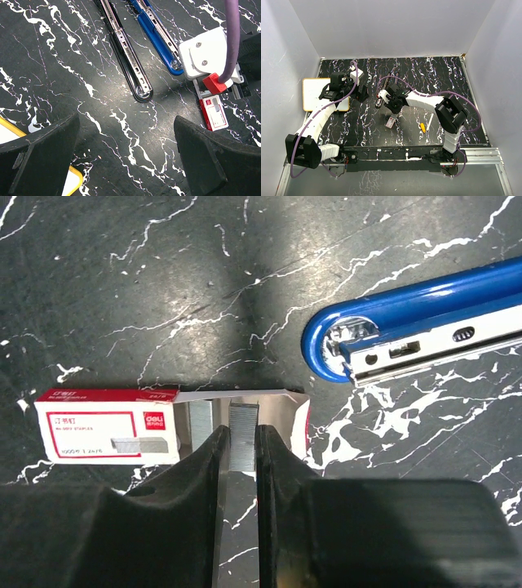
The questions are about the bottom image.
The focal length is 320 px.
The approach-axis offset between the TCP and the short staple strip at (x=243, y=413) is 12 millimeters.
Relative to the gripper, the staple box at (x=104, y=433) is on the left.
The straight-line distance between the gripper tips and the blue stapler at (x=409, y=302) is 93 millimeters.
Moving straight along its axis, the tool tip reaches the level of the staple box at (x=104, y=433) after 5 millimeters.
